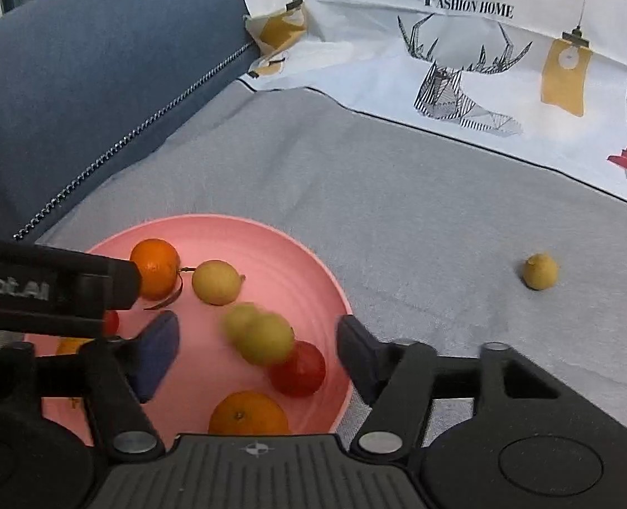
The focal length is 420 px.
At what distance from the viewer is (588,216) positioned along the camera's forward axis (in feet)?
1.050

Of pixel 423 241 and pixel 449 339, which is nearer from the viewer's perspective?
pixel 449 339

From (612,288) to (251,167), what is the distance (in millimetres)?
320

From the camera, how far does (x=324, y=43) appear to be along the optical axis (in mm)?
505

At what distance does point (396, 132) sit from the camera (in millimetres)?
394

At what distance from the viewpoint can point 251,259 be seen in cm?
27.4

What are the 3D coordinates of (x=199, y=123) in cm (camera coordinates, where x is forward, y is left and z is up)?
(39.1, 11.2, 13.1)

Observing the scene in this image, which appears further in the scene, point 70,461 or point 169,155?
point 169,155

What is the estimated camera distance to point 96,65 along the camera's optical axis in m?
0.279

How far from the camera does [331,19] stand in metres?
0.496

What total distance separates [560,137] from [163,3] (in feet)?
1.449

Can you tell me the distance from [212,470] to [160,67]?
1.250ft

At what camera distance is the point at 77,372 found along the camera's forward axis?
8.1cm

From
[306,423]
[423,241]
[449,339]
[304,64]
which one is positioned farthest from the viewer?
[304,64]

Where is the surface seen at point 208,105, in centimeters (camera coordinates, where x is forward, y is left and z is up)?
(41.6, 11.0, 16.0)

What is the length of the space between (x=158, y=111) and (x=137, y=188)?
0.315 ft

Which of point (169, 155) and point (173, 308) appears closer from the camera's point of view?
point (173, 308)

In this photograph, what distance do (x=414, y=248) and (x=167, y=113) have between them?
26.5cm

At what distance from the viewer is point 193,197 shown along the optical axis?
316 millimetres

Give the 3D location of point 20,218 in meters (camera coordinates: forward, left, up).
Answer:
(0.248, 0.211, 0.023)

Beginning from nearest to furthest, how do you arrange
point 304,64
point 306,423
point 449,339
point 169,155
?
point 306,423, point 449,339, point 169,155, point 304,64

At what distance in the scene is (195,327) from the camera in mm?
245

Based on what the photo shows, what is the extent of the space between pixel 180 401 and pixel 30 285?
15.6 centimetres
